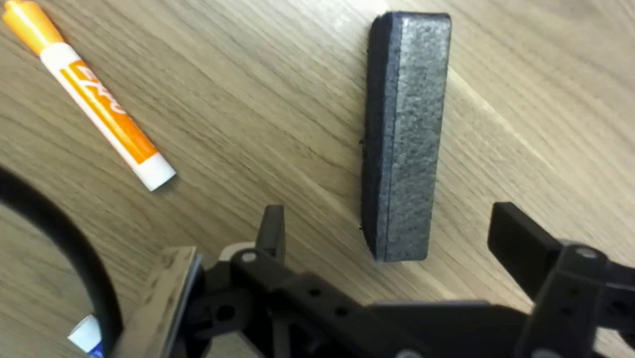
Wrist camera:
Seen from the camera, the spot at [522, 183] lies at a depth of 0.252 metres.
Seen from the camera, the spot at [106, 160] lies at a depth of 0.239 metres.
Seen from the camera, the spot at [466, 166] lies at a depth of 0.247 metres.
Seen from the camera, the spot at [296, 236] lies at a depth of 0.258 metres.
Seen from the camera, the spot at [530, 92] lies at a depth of 0.234 metres.
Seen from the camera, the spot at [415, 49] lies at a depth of 0.182 metres.
